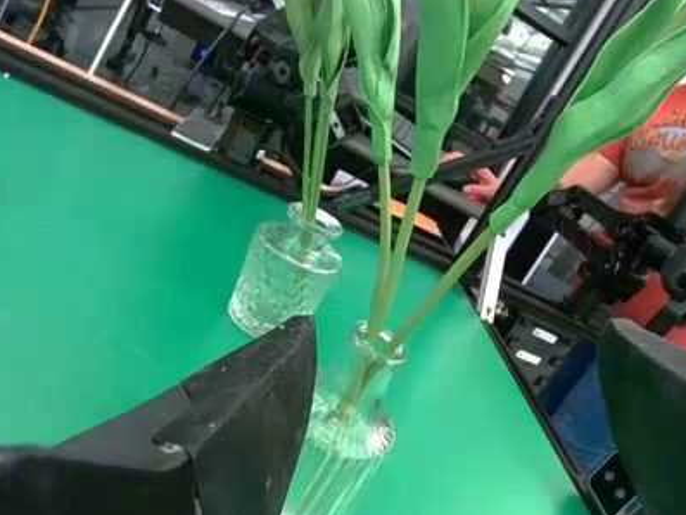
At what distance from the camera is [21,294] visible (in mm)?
379

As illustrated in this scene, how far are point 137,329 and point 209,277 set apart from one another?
108mm

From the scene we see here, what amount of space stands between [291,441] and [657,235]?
2.766 ft

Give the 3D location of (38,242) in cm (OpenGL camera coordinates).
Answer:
(-22.1, 1.1, -43.4)

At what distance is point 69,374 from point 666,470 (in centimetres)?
33.6

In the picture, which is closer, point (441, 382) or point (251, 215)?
point (441, 382)

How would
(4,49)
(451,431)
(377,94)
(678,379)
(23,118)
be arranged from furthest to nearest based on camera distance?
(4,49) > (23,118) > (451,431) > (377,94) > (678,379)

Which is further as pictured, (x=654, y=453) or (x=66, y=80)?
(x=66, y=80)

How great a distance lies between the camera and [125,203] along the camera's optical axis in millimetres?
549

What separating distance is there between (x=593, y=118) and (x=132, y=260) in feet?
1.296

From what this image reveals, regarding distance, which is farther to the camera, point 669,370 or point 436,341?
point 436,341

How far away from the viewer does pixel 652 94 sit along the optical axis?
5.96 inches

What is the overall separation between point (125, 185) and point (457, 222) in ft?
2.128

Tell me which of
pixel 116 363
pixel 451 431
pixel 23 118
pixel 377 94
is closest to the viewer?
pixel 377 94

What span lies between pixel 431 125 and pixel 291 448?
128 millimetres

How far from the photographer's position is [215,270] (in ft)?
1.706

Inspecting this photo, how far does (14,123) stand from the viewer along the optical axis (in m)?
0.580

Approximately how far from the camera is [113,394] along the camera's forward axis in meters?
0.342

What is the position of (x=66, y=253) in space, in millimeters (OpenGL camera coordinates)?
(-204, 4, -439)

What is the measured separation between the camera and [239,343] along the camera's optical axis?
443mm

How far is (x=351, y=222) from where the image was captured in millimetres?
796

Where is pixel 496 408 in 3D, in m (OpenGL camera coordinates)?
(0.153, -0.150, -0.545)

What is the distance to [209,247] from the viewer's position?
1.806ft
